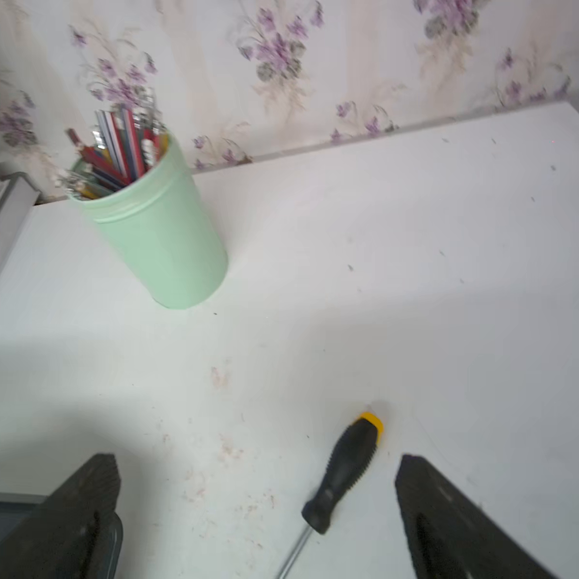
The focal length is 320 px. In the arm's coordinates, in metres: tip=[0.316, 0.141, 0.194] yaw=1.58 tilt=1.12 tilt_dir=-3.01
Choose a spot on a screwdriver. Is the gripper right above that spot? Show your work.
Screwdriver: pixel (340, 476)
Spot straight below the gripper: (312, 518)
Gap right in the image ≈ 0.023 m
Gap up in the image ≈ 0.024 m
Image right, in the arm's axes = (cos(yaw), sin(yaw)) = (cos(1.58), sin(1.58)) = (-0.009, 1.000)
Image up, in the arm's axes = (-sin(yaw), cos(yaw)) = (-1.000, -0.009)
Move = gap right × image right + gap up × image up = 0.023 × (-0.009, 1.000) + 0.024 × (-1.000, -0.009) = (-0.024, 0.023) m
Target = tip + move = (0.316, 0.141) + (-0.024, 0.023) = (0.292, 0.164) m
Length of the move = √((-0.024)² + 0.023²) = 0.033 m
Lined up (within 0.02 m)? 0.033 ≥ 0.02, so no
